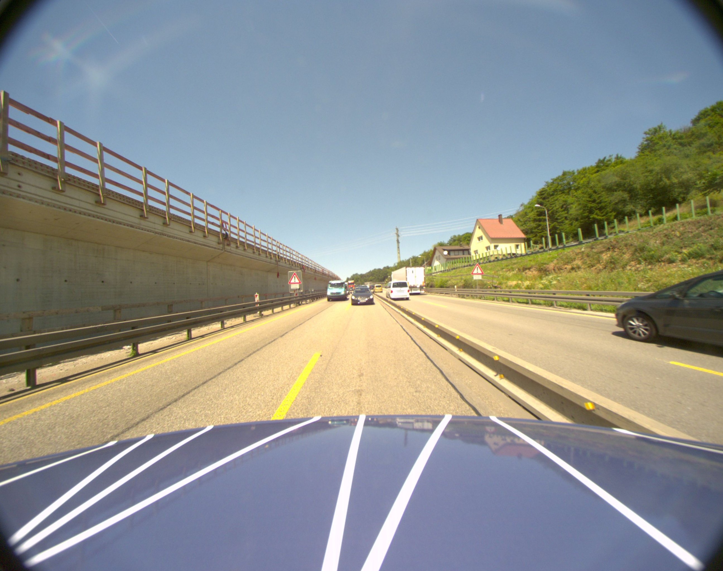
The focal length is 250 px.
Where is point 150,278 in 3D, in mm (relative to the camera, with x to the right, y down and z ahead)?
(-9388, -430, 11206)

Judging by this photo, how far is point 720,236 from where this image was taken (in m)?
13.3

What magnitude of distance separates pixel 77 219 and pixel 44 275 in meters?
1.93

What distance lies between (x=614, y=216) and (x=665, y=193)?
6.22m

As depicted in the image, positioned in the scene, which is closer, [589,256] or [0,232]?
[0,232]

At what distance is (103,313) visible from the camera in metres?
7.57

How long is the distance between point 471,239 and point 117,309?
61.2m

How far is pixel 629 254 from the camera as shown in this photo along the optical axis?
17.1 m

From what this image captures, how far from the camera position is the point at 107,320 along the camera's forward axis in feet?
30.4

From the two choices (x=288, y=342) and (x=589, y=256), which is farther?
(x=589, y=256)

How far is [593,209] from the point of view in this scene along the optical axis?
39.4 metres

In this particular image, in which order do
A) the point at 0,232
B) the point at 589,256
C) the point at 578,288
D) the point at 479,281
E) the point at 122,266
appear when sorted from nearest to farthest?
the point at 0,232 < the point at 122,266 < the point at 578,288 < the point at 589,256 < the point at 479,281

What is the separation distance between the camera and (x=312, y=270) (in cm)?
4229

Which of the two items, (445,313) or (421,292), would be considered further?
(421,292)

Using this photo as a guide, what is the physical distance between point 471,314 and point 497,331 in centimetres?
466

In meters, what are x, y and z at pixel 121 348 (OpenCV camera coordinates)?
(-5.48, 1.36, 5.76)

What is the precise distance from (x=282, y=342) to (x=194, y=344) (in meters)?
2.93

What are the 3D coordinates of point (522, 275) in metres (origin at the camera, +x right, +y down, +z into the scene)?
(15.12, -1.24, 24.01)

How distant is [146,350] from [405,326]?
857 centimetres

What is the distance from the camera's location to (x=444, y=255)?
2755 inches

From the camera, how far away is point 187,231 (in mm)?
12219

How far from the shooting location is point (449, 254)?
70581 millimetres

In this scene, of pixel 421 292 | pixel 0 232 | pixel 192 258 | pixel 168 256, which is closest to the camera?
pixel 0 232
